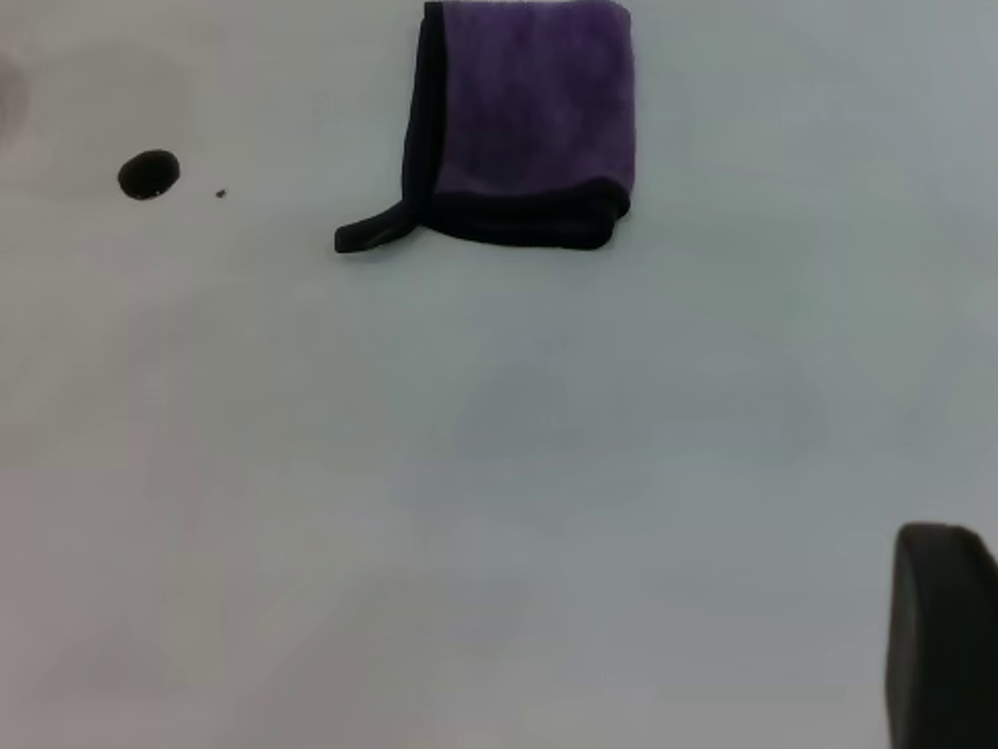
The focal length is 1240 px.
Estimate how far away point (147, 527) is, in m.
0.487
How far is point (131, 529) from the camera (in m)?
0.487
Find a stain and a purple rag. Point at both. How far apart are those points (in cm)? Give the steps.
Stain: at (150, 176), depth ~ 57.2 cm
Purple rag: at (521, 141), depth ~ 56.5 cm
Difference across the image ~ 17.1 cm
Depth difference = 57.2 - 56.5 = 0.7 cm
Total distance = sqrt(difference across the image**2 + depth difference**2) = sqrt(17.1**2 + 0.7**2) = 17.1 cm
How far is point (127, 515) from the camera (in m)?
0.490
